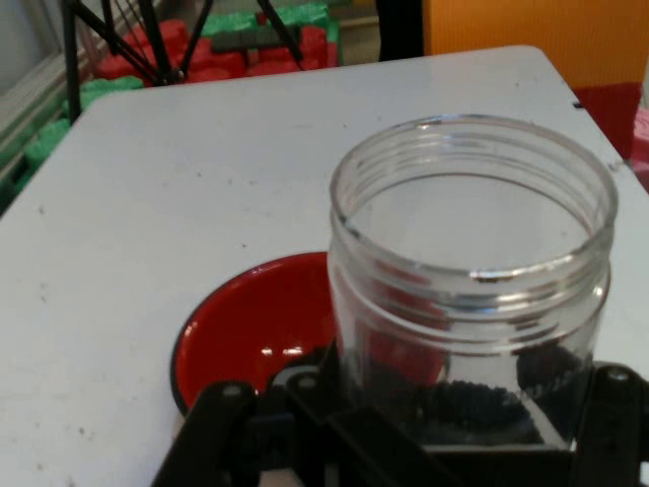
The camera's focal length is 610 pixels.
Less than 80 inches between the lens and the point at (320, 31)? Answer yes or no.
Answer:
Yes
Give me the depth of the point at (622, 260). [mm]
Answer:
442
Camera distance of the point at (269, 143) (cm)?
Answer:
66.6
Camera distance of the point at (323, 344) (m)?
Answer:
0.404
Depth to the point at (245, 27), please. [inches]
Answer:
46.5
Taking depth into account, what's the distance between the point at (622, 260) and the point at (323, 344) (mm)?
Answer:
223
